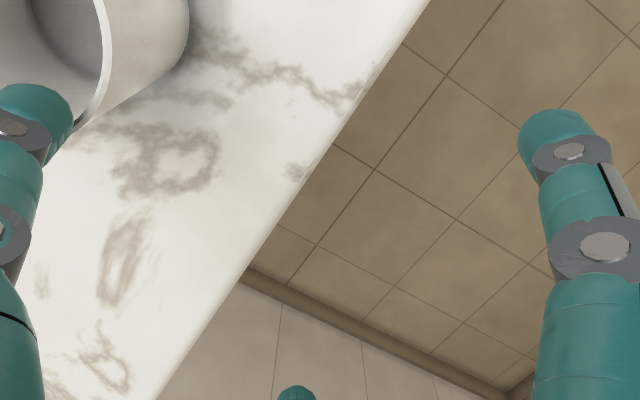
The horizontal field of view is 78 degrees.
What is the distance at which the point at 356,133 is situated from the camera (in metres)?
1.052

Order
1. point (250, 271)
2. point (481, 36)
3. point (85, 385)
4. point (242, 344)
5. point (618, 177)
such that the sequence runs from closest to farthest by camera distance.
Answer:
point (618, 177)
point (85, 385)
point (481, 36)
point (242, 344)
point (250, 271)

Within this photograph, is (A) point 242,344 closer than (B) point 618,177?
No

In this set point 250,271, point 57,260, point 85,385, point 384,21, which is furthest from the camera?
point 250,271

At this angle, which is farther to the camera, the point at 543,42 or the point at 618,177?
the point at 543,42

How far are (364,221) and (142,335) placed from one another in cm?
94.7

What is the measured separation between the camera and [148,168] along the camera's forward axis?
209mm

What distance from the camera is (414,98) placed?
100.9cm

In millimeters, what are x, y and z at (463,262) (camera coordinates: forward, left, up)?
(1249, -452, -197)

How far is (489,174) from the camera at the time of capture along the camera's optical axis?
3.634 ft

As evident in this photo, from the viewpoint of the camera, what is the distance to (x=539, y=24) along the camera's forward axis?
928mm

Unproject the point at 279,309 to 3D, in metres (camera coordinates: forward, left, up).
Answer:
(1.204, 0.123, -0.333)

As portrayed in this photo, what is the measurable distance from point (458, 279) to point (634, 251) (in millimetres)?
1302

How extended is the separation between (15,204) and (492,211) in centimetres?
122.7

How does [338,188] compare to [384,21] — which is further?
[338,188]

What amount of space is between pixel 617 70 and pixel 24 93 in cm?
122.8

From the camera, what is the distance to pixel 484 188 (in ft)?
3.701

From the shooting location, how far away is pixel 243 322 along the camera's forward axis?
3.552 ft

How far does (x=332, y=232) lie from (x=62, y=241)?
38.86 inches

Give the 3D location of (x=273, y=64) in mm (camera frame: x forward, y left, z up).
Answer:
(184, 22, 63)

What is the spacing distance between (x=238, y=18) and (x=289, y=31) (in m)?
0.023

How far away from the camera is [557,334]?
0.061 meters

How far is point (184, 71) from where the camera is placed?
186 mm
